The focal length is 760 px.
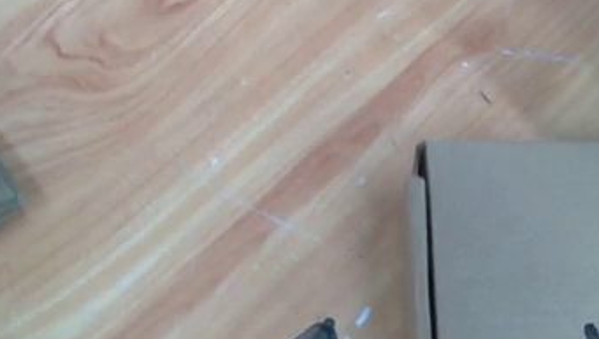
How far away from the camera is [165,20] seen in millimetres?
330

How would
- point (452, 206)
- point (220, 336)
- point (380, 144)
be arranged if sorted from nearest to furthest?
point (452, 206)
point (220, 336)
point (380, 144)

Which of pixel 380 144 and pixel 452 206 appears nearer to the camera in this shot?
pixel 452 206

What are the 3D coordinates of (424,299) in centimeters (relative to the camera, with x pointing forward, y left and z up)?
(24.4, -4.0, -4.2)

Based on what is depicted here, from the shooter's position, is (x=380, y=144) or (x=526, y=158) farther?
(x=380, y=144)

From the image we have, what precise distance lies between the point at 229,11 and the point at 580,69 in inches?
5.90

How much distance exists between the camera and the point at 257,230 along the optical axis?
0.30 meters

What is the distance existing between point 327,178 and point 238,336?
0.07 m

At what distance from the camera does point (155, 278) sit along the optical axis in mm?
297

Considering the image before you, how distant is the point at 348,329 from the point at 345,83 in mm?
101

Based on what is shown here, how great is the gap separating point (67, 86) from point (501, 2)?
0.18 m

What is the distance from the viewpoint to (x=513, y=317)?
233 mm

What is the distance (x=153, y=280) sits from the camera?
29.6 cm

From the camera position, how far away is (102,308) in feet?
0.96

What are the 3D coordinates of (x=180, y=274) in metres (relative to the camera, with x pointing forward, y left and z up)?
(0.297, 0.043, -0.040)

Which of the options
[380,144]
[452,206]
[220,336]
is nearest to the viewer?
[452,206]

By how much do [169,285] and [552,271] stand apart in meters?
0.14

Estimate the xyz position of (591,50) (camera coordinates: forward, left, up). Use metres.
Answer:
(0.324, -0.128, 0.054)

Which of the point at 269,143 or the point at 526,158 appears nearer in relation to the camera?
the point at 526,158

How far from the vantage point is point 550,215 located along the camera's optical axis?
9.62 inches

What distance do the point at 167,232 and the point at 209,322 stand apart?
3.8cm

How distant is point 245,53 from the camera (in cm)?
32.5

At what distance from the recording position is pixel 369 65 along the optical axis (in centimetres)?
32.3
